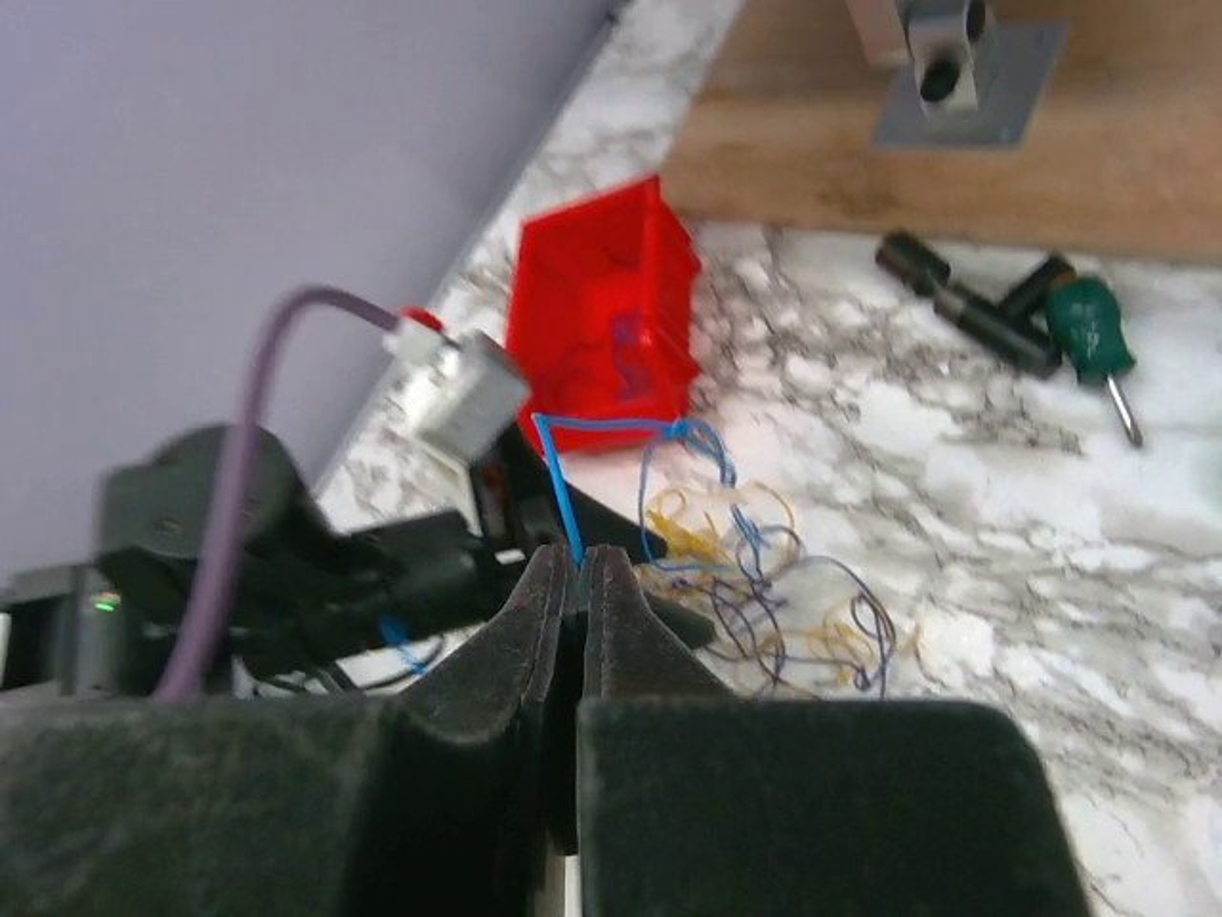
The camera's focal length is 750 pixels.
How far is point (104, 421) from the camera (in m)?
0.61
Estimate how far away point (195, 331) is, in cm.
63.6
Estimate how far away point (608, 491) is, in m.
0.54
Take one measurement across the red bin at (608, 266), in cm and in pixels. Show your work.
True span ~ 13.4 cm
Edges: (506, 330), (690, 293)
Span in pixels = sqrt((690 - 506)**2 + (330 - 293)**2) = 188 px
